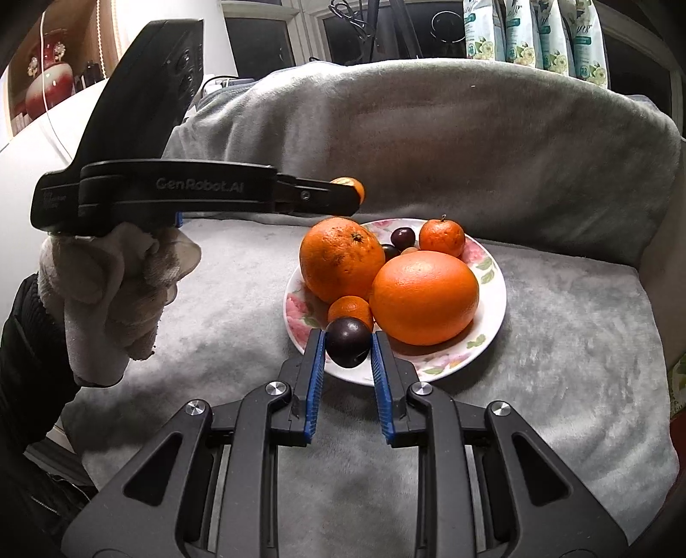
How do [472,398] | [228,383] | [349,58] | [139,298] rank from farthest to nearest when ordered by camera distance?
[349,58], [228,383], [472,398], [139,298]

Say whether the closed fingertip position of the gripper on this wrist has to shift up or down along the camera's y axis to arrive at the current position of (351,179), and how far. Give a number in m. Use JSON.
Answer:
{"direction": "up", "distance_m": 0.096}

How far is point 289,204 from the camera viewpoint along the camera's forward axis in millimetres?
119

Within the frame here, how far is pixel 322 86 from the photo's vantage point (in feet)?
0.747

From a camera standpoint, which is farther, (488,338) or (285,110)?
(285,110)

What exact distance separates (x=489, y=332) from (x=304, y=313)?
139 millimetres

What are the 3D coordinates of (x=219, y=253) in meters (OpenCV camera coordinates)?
(-0.179, -0.024, 0.346)

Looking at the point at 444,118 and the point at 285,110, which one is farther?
the point at 285,110

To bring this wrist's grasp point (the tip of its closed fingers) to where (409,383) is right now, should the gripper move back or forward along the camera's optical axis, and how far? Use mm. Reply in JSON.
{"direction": "back", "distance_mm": 45}

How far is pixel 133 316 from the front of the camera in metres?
0.103

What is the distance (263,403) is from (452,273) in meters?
0.130

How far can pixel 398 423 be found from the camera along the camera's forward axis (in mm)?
67

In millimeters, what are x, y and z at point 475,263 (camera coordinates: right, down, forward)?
(113, -6, 210)

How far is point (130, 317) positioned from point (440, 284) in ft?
0.578

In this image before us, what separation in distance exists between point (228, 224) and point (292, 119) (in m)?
0.214

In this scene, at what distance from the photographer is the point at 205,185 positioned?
0.078 metres

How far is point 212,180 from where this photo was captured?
7.9cm

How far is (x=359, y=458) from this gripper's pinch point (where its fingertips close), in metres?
0.078

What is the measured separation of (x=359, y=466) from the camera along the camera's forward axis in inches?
4.98

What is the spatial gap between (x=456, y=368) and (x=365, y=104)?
9.67 inches

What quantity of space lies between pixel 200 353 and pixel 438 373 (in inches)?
8.21

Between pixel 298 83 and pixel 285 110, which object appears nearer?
pixel 298 83

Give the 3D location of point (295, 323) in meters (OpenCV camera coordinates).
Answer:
(-0.037, 0.040, 0.194)

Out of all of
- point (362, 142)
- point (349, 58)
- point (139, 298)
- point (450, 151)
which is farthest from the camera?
point (349, 58)

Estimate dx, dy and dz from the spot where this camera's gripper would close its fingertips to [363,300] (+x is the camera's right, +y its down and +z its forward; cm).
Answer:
(1.2, -1.6, 5.4)

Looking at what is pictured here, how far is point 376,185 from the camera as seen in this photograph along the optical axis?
11.37 inches

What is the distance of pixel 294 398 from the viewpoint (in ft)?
0.246
